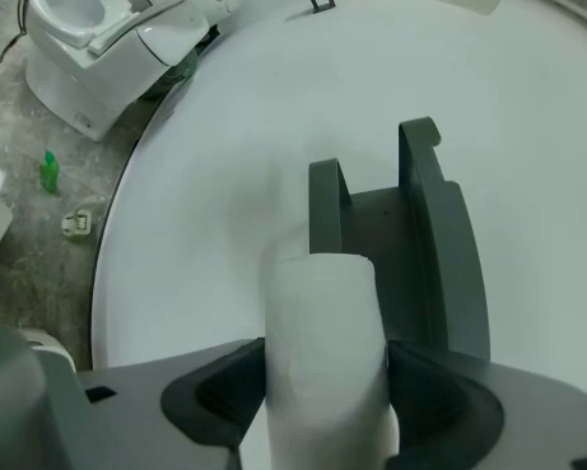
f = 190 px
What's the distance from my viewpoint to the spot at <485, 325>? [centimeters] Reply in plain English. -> I'd estimate 5 cm.
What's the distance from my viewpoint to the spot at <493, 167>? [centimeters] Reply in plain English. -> I'd estimate 14 cm.
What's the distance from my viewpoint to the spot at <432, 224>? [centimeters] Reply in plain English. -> I'd estimate 8 cm.
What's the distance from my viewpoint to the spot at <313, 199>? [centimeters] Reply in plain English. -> I'd estimate 13 cm.
